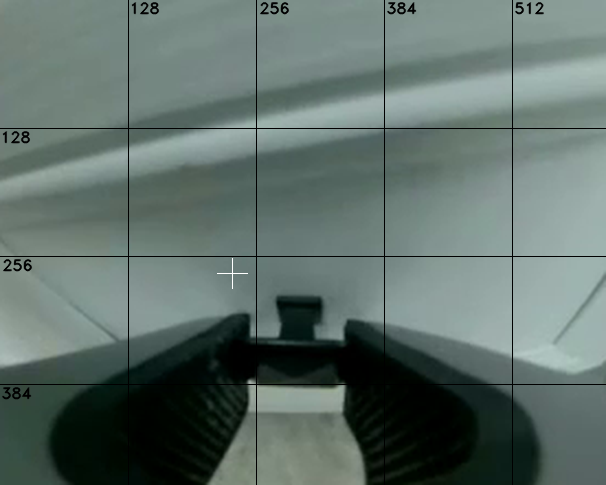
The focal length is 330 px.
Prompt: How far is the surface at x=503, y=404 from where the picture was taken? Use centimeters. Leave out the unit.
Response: 6.2

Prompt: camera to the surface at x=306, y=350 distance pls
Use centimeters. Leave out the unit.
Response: 11.1

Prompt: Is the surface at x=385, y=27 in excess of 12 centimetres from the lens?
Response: no

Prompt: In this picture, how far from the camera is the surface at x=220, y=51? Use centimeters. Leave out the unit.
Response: 6.5

